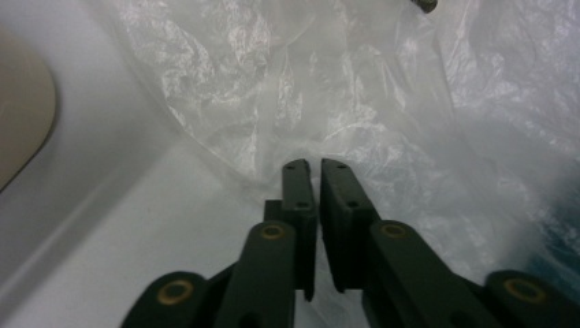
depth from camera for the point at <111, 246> 4.3 inches
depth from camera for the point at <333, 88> 4.1 inches
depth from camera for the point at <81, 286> 4.2 inches
